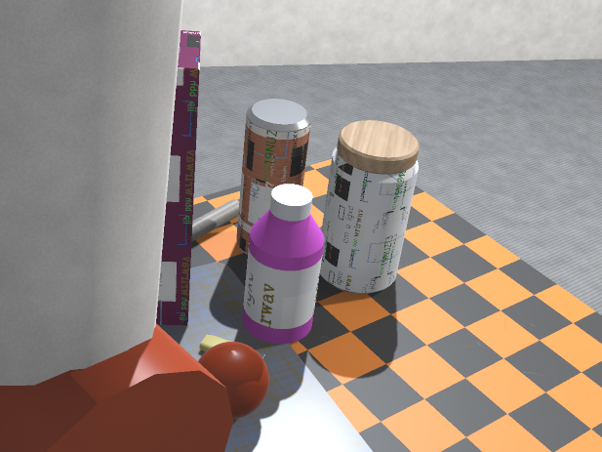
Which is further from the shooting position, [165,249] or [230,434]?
[165,249]

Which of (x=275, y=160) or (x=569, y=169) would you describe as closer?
(x=275, y=160)

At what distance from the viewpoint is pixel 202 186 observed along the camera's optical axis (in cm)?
253.1

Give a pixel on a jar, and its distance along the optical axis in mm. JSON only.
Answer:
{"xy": [368, 205], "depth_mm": 700}

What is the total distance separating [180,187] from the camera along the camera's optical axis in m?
0.624

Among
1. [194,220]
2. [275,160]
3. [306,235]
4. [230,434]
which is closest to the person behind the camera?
[230,434]

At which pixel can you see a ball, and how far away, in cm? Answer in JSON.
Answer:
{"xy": [238, 375], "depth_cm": 59.0}

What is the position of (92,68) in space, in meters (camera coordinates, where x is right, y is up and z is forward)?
(-0.058, 0.044, 0.250)

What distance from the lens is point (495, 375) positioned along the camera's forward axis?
2.261 feet

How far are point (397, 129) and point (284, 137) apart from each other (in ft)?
0.303

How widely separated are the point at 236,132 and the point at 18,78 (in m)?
2.588

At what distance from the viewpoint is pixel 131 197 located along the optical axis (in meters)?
0.282

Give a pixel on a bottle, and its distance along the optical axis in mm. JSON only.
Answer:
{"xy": [283, 267], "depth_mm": 649}

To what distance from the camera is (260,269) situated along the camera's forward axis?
0.658 m

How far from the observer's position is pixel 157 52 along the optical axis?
26.4 centimetres

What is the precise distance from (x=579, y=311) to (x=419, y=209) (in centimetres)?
18.8

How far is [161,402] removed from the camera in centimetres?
31.8

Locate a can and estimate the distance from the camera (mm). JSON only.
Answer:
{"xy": [270, 157], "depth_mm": 720}

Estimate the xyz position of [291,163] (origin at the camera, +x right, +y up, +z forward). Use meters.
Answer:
(-0.008, 0.051, 0.726)

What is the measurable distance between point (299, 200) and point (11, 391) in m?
0.357

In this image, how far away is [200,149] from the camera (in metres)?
2.704
